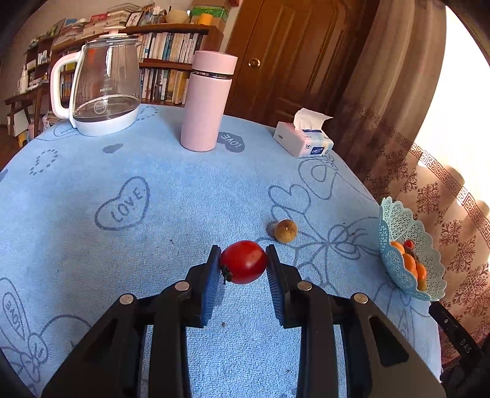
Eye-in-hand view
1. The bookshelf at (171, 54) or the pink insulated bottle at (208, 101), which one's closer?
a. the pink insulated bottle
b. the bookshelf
a
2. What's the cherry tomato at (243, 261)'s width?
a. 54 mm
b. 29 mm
b
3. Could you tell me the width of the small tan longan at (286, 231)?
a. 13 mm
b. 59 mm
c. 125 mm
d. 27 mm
d
